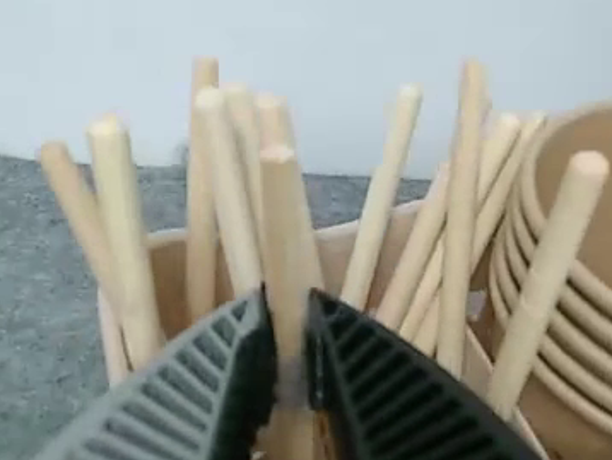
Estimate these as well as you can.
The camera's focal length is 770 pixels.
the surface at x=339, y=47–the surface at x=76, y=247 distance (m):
0.158
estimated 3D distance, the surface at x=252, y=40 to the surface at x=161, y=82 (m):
0.050
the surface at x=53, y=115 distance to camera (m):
0.393
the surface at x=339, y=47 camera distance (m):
0.385
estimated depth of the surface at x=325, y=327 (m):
0.119
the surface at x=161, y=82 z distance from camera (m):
0.387
